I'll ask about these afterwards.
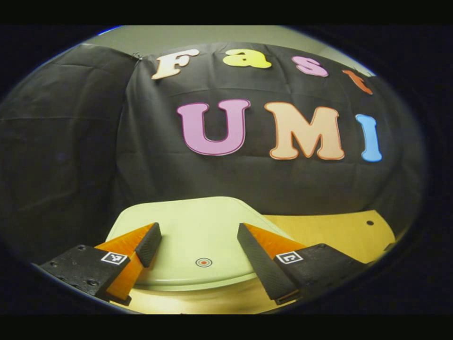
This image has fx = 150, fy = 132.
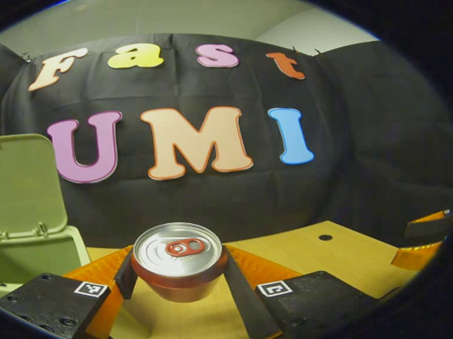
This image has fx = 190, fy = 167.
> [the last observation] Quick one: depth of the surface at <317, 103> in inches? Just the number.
31.4
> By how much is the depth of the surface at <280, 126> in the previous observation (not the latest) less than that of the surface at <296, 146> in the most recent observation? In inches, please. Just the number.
7.3
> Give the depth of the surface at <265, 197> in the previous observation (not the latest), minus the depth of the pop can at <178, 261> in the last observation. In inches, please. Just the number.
22.4
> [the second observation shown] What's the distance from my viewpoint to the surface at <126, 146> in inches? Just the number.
21.3
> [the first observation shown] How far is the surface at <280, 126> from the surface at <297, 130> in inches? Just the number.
3.1
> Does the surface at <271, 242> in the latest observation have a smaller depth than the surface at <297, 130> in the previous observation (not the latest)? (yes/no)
no
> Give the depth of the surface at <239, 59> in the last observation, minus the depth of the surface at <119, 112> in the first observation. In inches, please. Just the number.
4.5
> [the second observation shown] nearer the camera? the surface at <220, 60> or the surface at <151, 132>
surface at <151, 132>
